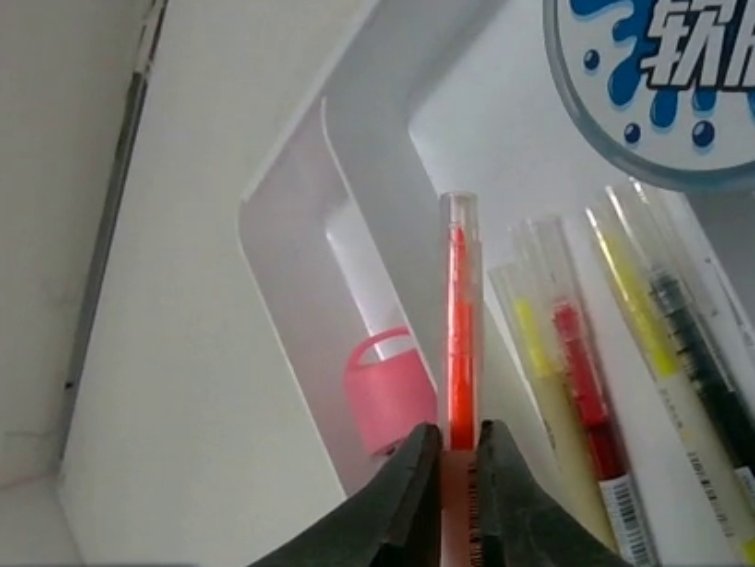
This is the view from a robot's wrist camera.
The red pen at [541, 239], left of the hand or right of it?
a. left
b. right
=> b
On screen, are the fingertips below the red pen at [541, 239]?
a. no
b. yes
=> b
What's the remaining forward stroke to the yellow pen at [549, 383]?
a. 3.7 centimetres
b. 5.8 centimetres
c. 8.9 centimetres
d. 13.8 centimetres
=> b
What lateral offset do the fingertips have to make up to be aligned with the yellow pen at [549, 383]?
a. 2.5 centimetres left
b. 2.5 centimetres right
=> b
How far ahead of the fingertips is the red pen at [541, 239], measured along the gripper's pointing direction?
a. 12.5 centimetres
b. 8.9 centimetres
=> b
